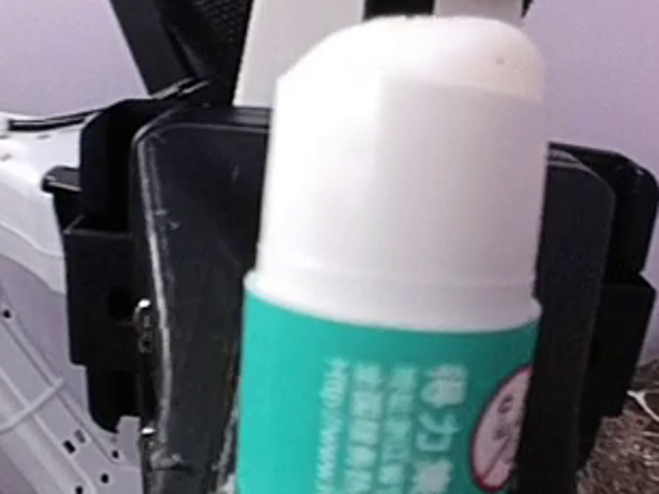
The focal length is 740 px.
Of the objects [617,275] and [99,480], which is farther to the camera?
[99,480]

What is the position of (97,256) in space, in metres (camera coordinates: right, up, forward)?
(-0.040, -0.001, 0.123)

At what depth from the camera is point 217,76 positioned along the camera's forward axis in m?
0.175

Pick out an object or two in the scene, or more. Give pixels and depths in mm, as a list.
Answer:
- stick (383, 434): 49 mm

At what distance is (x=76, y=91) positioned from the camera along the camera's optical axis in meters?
0.547

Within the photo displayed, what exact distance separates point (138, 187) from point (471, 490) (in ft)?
0.208

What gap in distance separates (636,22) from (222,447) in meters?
0.622

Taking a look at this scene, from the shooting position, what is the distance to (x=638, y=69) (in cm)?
59.3

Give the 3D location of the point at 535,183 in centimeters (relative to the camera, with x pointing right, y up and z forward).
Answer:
(1.5, 0.5, 5.3)

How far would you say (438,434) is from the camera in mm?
49

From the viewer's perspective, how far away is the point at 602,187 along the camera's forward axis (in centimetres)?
10.0

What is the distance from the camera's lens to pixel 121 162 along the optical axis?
4.90 inches

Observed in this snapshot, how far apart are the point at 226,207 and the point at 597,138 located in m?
0.585

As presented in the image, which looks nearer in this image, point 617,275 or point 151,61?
point 617,275

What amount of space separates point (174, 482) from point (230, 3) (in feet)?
0.436

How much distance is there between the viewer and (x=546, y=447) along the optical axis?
0.217 ft

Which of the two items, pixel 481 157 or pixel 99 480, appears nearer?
pixel 481 157

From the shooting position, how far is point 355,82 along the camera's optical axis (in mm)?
50
